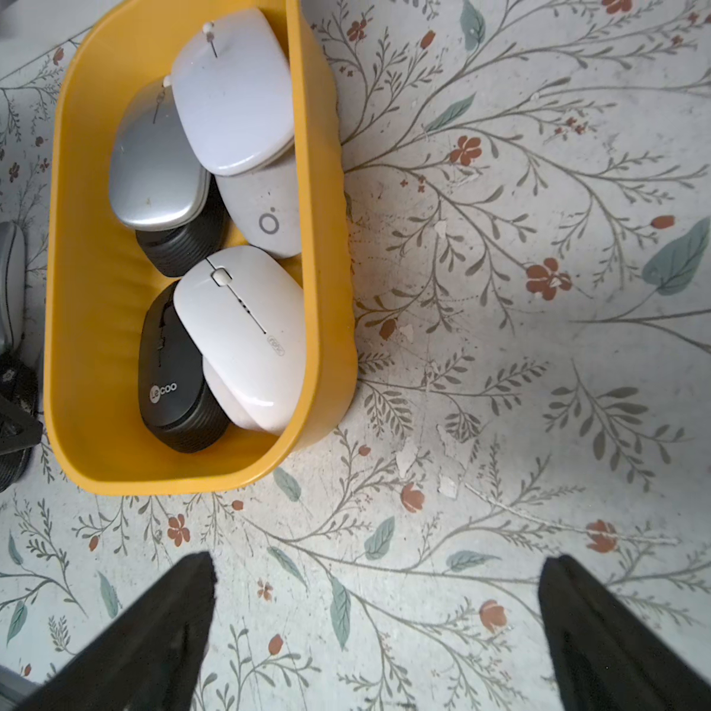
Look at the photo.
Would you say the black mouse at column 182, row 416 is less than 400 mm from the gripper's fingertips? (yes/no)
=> yes
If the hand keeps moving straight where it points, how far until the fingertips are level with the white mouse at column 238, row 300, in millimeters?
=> 118 mm
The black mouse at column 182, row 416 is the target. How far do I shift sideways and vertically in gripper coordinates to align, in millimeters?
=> left by 107 mm, down by 38 mm
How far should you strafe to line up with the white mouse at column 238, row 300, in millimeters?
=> left by 70 mm
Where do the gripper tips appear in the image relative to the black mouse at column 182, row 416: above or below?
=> below
